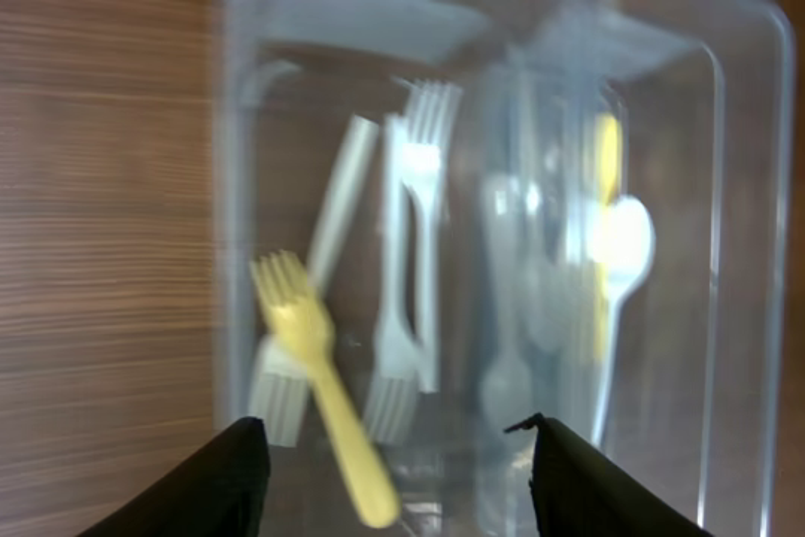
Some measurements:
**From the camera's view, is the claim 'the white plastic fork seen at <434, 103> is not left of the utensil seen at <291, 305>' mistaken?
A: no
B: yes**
A

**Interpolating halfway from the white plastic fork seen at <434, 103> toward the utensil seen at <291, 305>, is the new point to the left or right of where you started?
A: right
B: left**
B

